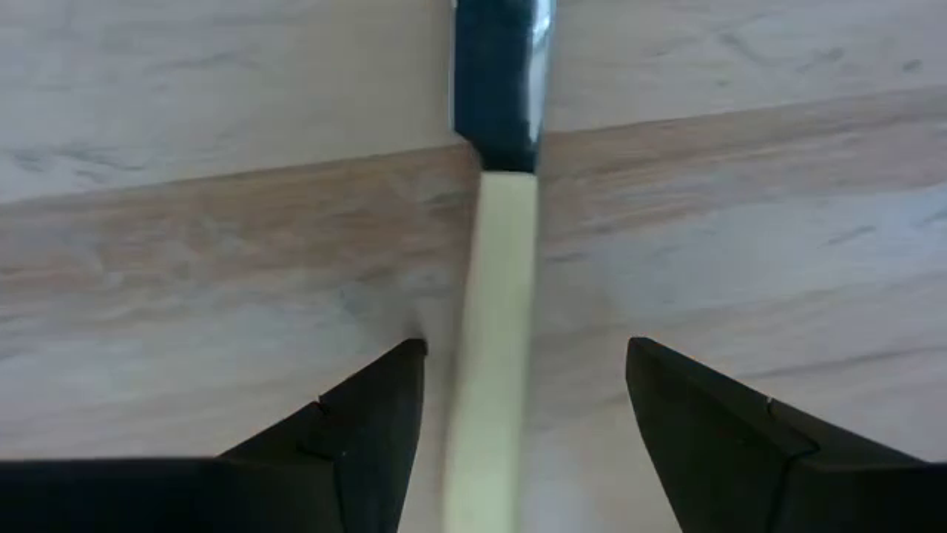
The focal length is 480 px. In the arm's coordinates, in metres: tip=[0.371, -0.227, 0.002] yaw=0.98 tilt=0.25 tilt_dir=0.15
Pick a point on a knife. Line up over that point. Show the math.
Knife: at (500, 27)
Where the gripper would land: (521, 355)
Gap right in the picture ≈ -0.006 m
Gap up in the picture ≈ 0.067 m
Picture right, in the arm's axes = (cos(yaw), sin(yaw)) = (cos(0.98), sin(0.98)) = (0.557, 0.830)
Picture up, in the arm's axes = (-sin(yaw), cos(yaw)) = (-0.830, 0.557)
Move = gap right * picture right + gap up * picture up = -0.006 * (0.557, 0.830) + 0.067 * (-0.830, 0.557) = (-0.059, 0.032) m
Target = tip + move = (0.371, -0.227) + (-0.059, 0.032) = (0.312, -0.195) m
Length of the move = sqrt((-0.059)^2 + 0.032^2) = 0.067 m
Lined up before the move (within 0.02 m)? 0.067 >= 0.02, so no
